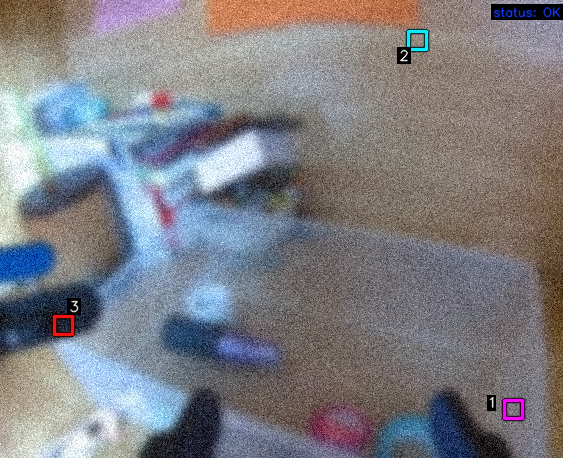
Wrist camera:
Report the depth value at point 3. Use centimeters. 12.2 cm.
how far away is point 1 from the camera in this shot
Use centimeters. 15.2 cm.
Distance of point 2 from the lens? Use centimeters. 28.4 cm.
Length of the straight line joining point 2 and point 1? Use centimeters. 28.5 cm.
